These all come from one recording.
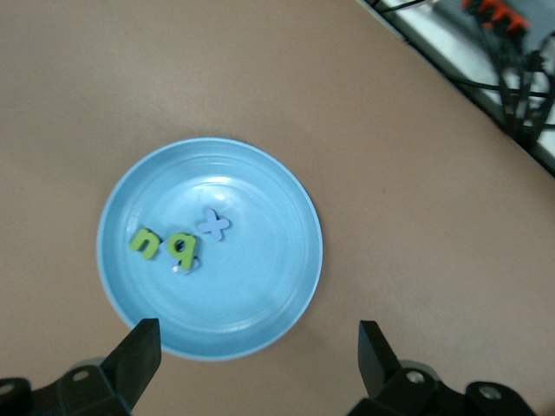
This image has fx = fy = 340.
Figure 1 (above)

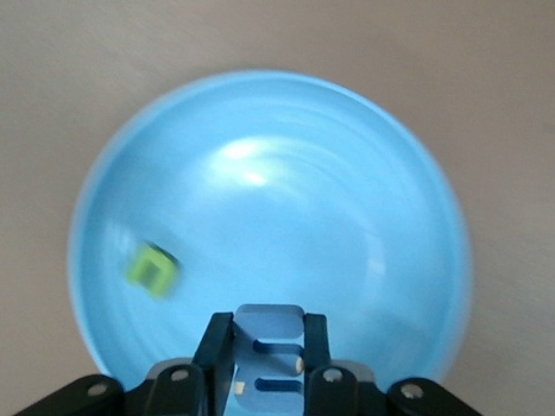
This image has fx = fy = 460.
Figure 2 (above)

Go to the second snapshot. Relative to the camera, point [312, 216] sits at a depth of 9.8in.
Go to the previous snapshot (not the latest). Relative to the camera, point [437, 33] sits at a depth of 12.5in.
